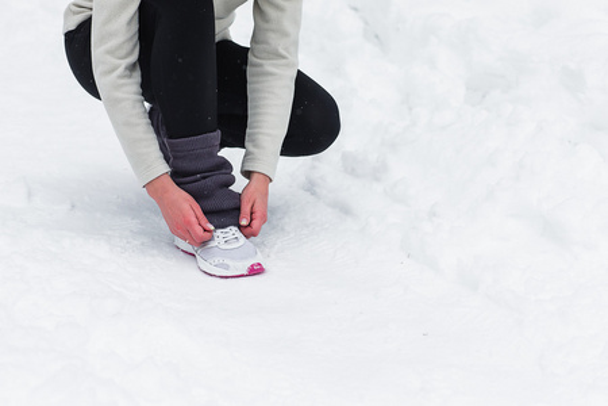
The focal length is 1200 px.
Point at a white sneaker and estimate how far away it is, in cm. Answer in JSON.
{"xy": [226, 255], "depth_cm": 271.6}
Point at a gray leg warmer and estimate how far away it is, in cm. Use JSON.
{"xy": [201, 172], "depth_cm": 273.7}
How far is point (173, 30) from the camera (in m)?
2.649
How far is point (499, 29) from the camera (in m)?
3.633
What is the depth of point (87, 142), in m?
3.575
